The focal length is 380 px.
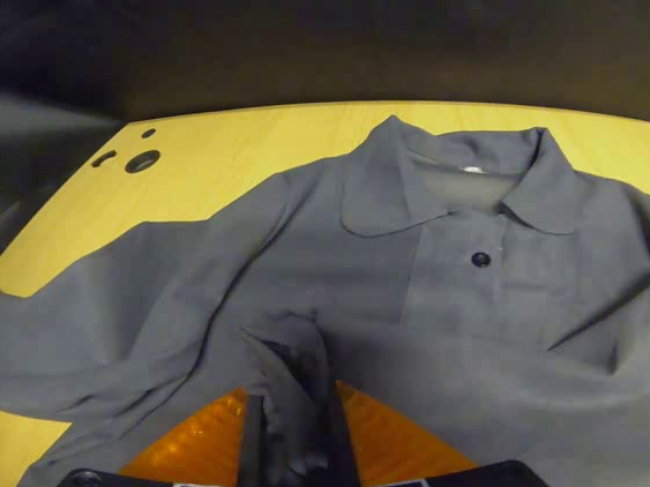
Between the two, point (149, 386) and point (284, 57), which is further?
point (284, 57)

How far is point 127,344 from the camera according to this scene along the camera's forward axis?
224 mm

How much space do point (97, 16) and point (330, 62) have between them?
0.286 m

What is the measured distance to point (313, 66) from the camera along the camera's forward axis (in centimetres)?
39.4

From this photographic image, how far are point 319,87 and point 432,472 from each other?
0.458m

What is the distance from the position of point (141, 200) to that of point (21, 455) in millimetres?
340

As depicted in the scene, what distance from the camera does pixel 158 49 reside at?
361 mm

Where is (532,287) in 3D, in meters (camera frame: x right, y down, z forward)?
(0.147, 0.036, 0.230)

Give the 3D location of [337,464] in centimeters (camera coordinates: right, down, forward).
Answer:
(0.5, 6.4, 7.9)

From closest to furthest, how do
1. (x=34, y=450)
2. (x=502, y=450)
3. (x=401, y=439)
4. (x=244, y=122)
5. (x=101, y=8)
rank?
(x=401, y=439) → (x=502, y=450) → (x=34, y=450) → (x=101, y=8) → (x=244, y=122)

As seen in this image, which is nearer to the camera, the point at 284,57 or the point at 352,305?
the point at 352,305

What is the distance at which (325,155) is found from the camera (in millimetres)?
385

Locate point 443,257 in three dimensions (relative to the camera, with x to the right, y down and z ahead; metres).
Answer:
(0.088, 0.012, 0.265)

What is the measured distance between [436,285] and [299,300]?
0.096 meters

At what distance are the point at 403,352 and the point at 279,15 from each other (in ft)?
1.230

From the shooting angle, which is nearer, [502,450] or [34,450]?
[502,450]

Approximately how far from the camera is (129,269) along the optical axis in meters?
0.268

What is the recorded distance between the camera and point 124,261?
0.272 m

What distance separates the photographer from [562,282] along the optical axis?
0.225 meters

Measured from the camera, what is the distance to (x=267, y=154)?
0.403m

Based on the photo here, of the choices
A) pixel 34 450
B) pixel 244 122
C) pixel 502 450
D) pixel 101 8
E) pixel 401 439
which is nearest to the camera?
pixel 401 439

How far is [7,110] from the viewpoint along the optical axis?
1.194 feet

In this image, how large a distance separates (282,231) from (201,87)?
0.290m
